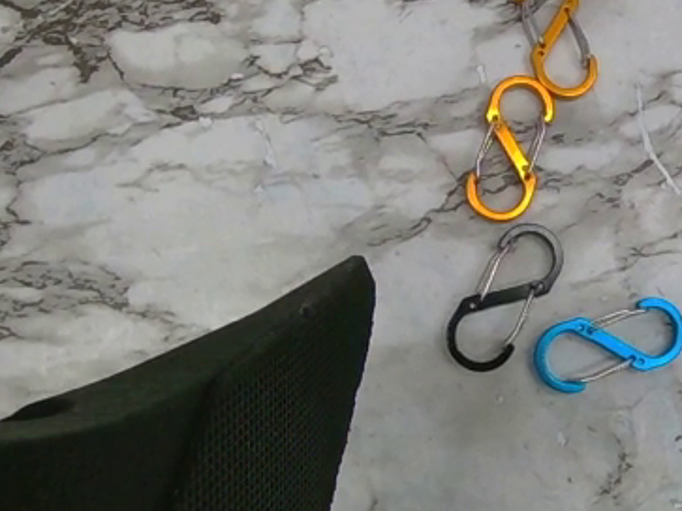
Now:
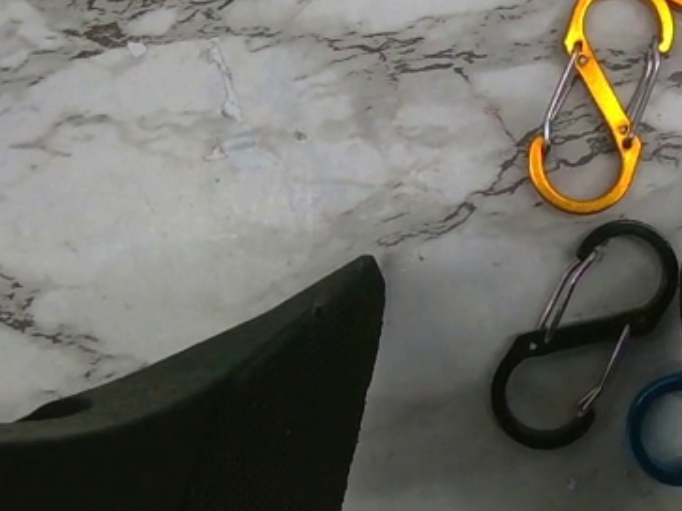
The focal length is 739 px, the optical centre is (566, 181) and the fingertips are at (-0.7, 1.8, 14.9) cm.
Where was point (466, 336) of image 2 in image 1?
[428, 302]
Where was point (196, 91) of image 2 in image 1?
[245, 148]
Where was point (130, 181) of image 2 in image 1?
[199, 207]
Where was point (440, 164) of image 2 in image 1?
[408, 193]
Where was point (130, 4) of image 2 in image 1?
[202, 93]
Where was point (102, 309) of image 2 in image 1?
[177, 292]
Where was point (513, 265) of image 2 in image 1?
[457, 256]
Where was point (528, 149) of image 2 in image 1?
[465, 182]
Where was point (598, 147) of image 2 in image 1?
[509, 181]
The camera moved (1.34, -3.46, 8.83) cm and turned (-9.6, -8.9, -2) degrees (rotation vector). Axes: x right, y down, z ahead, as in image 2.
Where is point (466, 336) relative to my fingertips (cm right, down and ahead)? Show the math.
Same point in image 1: (428, 302)
Lens distortion: small
Corrected for the turn = (428, 302) rotated by (9.6, 8.9, 2) degrees = (544, 173)
Parallax in y = 173 - 336 = -163 px
Pixels from centre = 173 - 181 = -8 px
Depth = (focal length * move down - pixels from centre * move ahead) / parallax = (739 * (-3.46) - (-8) * 8.83) / (-163) = (-2556.94 - (-70.64)) / (-163) = -2486.3 / (-163) = 15.3 cm
Right of the camera = (x - centre x) * depth / focal length = (466 - 566) * 15.3 / 739 = -2.1 cm
Down from the camera = (y - centre y) * depth / focal length = (336 - 181) * 15.3 / 739 = 3.2 cm
Offset = (right, down, depth) - fingertips = (-2.1, 3.2, 15.3) - (-0.7, 1.8, 14.9) = (-1.4, 1.4, 0.4) cm
Is that point where the fingertips would close? maybe
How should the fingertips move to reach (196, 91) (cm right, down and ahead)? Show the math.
Same point in image 1: (245, 148)
Lens distortion: small
Corrected for the turn = (245, 148) rotated by (9.6, 8.9, 2) degrees = (372, 18)
Parallax in x = 372 - 196 = 176 px
Pixels from centre = 372 - 566 = -194 px
Depth = (focal length * move right - pixels from centre * move ahead) / parallax = (739 * 1.34 - (-194) * 8.83) / 176 = (990.26 - (-1713.02)) / 176 = 2703.28 / 176 = 15.4 cm
Right of the camera = (x - centre x) * depth / focal length = (196 - 566) * 15.4 / 739 = -7.7 cm
Down from the camera = (y - centre y) * depth / focal length = (91 - 181) * 15.4 / 739 = -1.9 cm
Offset = (right, down, depth) - fingertips = (-7.7, -1.9, 15.4) - (-0.7, 1.8, 14.9) = (-7.0, -3.7, 0.5) cm
Is that point where the fingertips would close? no
